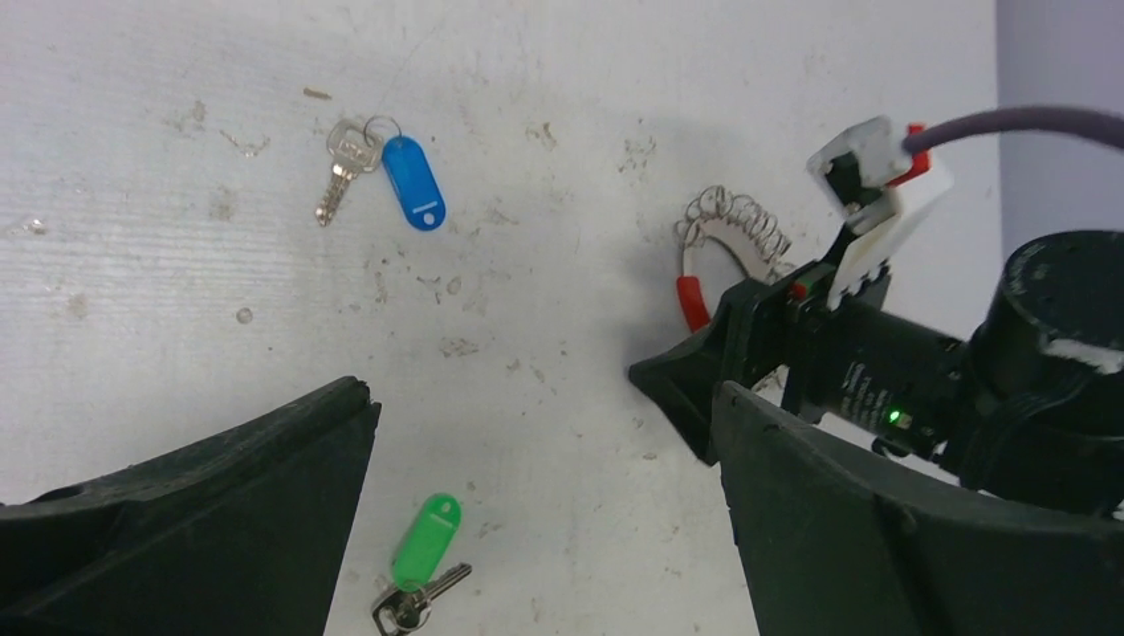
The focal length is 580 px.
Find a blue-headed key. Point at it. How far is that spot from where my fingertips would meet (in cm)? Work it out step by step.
Where the fingertips would meet: pixel (539, 390), depth ~ 14.9 cm
Blue-headed key: pixel (414, 183), depth ~ 29.0 cm
Ahead = object depth - fingertip depth = 29.0 - 14.9 = 14.1 cm
Right of the fingertips ~ -6.8 cm
Down from the fingertips ~ -8.9 cm
Total distance = sqrt(ahead**2 + right**2 + down**2) = sqrt(14.1**2 + (-6.8)**2 + (-8.9)**2) = 18.0 cm
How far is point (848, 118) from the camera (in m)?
0.49
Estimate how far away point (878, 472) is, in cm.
8.6
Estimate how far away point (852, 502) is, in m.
0.08
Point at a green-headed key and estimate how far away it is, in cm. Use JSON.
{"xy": [428, 541], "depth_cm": 28.7}
